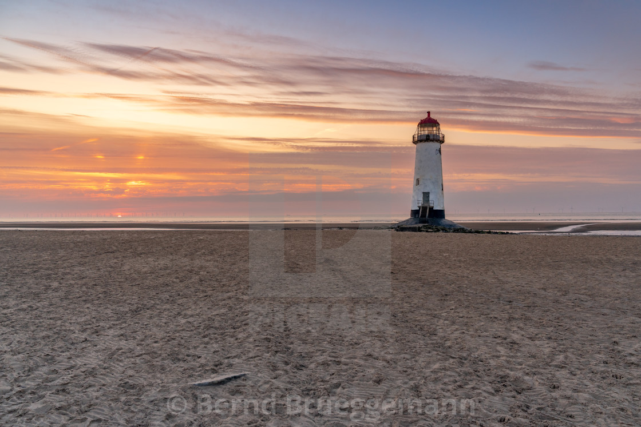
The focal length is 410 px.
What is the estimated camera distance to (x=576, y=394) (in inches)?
194

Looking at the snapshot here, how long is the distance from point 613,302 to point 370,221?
6636 cm

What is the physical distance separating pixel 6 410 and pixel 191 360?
217 centimetres

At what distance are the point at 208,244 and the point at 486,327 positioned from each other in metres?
17.6

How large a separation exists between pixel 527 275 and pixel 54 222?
78050mm

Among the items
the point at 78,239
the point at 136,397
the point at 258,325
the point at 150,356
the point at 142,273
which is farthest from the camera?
the point at 78,239

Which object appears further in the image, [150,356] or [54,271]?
[54,271]

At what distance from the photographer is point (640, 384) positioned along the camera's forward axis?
204 inches

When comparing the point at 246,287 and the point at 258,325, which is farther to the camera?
the point at 246,287

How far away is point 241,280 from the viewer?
12305mm

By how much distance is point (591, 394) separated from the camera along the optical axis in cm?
493

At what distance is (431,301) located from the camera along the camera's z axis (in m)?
9.77

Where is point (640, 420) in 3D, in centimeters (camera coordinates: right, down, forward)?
(343, 223, 435)

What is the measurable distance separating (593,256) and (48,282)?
2071 centimetres

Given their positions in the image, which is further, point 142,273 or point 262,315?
point 142,273

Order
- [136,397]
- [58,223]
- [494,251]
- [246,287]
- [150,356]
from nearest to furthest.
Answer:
[136,397] → [150,356] → [246,287] → [494,251] → [58,223]

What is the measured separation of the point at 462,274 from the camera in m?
13.5

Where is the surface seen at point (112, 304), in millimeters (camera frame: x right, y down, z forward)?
(-4731, 2083, 9234)

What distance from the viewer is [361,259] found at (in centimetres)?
1761

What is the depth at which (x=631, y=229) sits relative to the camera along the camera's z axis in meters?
41.9

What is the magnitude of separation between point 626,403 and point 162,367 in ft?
19.2

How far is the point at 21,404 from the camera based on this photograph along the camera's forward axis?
15.2 ft

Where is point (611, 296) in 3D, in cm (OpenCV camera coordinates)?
(724, 208, 1010)
